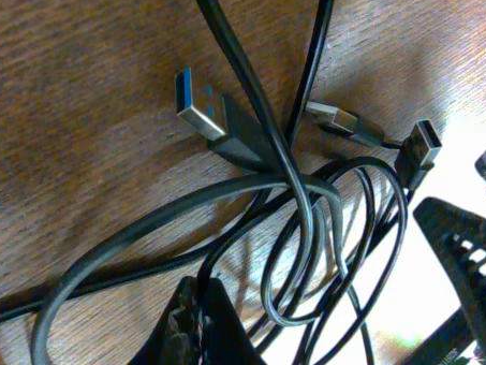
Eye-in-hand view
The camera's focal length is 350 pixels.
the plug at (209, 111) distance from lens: 8 cm.
